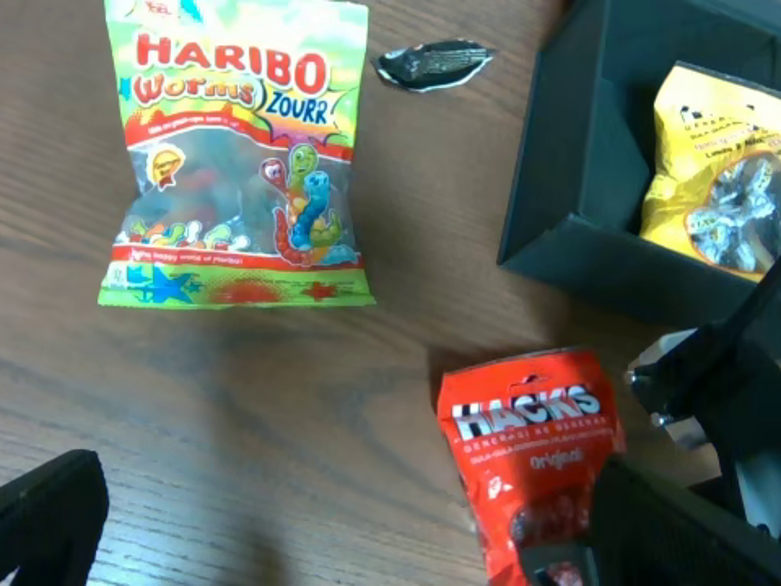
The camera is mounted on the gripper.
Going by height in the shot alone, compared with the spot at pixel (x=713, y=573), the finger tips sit higher.
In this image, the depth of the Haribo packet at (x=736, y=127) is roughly 346 millimetres.
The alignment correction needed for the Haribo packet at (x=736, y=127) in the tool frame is 260 millimetres to the right and 18 millimetres up.
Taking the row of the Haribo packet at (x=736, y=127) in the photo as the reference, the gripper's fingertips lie below it.
